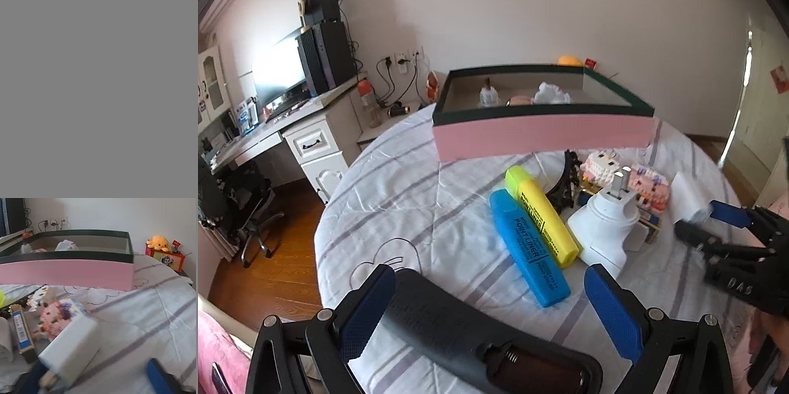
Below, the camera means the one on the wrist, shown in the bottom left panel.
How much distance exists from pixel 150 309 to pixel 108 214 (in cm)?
121.5

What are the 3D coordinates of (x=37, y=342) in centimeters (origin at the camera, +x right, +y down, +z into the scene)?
(-6.3, 4.6, 13.3)

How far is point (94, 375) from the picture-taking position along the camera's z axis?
0.343ft

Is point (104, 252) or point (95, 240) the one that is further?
point (95, 240)

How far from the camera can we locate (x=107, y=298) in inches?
7.79

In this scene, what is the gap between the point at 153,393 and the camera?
0.293 feet

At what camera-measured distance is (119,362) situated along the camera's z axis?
0.380ft

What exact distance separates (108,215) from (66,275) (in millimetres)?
1159

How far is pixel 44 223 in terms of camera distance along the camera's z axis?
1.208m

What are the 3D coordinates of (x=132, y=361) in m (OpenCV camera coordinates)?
(0.031, 0.057, 0.116)

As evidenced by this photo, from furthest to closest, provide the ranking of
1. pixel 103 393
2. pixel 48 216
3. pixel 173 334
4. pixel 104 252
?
pixel 48 216
pixel 104 252
pixel 173 334
pixel 103 393

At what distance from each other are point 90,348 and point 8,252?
0.309m

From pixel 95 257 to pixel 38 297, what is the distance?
3.76 inches

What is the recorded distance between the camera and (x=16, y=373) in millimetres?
101

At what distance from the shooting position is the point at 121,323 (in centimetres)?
15.6

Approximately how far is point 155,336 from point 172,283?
147 mm

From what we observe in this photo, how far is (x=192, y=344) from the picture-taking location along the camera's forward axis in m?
0.129

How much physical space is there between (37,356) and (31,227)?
1.483 m

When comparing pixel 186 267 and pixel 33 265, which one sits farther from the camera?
pixel 186 267

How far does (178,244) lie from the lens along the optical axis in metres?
1.144

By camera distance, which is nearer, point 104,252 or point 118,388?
point 118,388

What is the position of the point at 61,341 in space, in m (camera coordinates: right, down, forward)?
(-0.026, 0.032, 0.097)

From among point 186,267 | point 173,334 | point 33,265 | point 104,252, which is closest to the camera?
point 173,334
